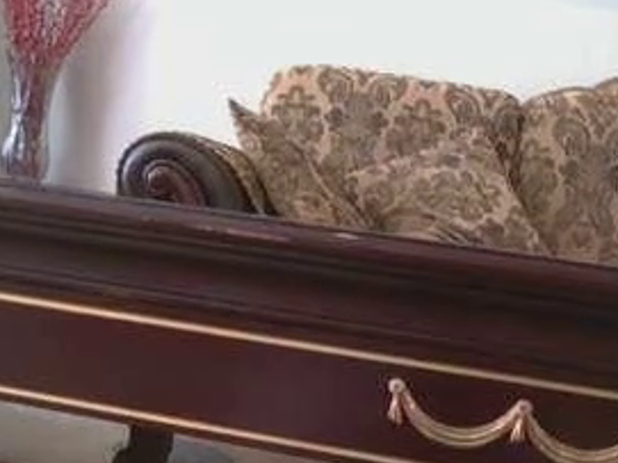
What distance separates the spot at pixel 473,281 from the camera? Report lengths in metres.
approx. 0.731 m
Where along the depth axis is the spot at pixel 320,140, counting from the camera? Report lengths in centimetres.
approx. 254.9 cm
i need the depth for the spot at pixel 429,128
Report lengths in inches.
approx. 98.1 in
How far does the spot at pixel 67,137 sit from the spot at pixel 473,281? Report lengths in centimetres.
approx. 255.8 cm
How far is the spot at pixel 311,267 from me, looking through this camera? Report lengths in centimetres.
approx. 77.1 cm
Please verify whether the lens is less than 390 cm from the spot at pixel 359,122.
yes
